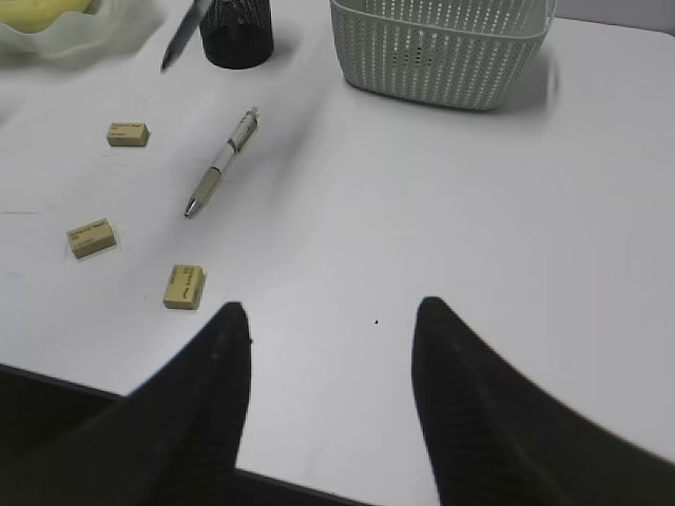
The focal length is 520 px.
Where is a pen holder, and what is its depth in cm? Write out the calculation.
Location: (235, 28)
Opposite edges: (201, 34), (272, 34)
Apparent size = 272 - 201 = 71 px
True size ≈ 7.1 cm
Distance = focal length * true size / apparent size = 520 * 7.1 / 71 = 52.0 cm
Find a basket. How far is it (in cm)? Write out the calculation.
Location: (450, 53)
Opposite edges: (338, 54), (534, 54)
Apparent size = 534 - 338 = 196 px
True size ≈ 17.5 cm
Distance = focal length * true size / apparent size = 520 * 17.5 / 196 = 46.4 cm
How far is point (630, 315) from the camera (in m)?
0.368
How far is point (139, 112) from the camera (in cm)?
49.2
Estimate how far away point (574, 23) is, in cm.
59.9
